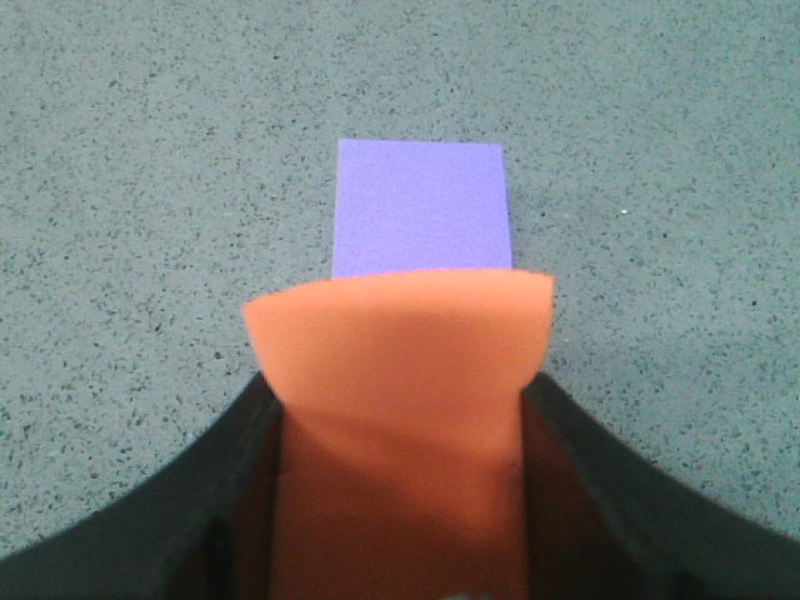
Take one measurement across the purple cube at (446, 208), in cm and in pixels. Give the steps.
True span ≈ 6.0 cm
Endpoints: (335, 208), (508, 208)
Apparent span = 508 − 335 = 173 px
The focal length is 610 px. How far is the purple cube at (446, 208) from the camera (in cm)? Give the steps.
Distance = focal length × true span / apparent span = 610 × 6.0 / 173 = 21.2 cm
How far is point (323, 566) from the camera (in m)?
0.10
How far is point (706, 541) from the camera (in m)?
0.07
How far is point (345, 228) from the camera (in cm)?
20.9
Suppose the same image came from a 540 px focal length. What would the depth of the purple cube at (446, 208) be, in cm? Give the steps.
Distance = focal length × true span / apparent span = 540 × 6.0 / 173 = 18.7 cm
